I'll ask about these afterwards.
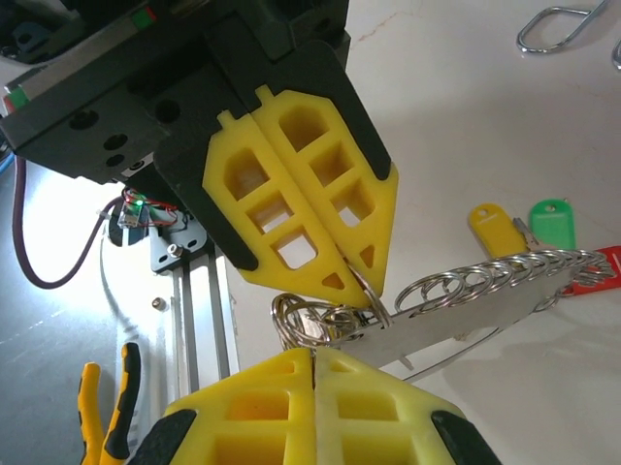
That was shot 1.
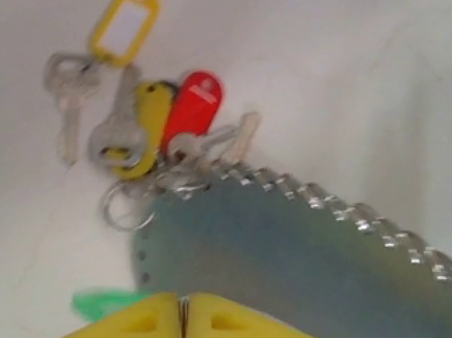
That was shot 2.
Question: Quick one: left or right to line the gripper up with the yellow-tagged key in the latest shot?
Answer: Left.

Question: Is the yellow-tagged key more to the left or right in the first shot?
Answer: Right.

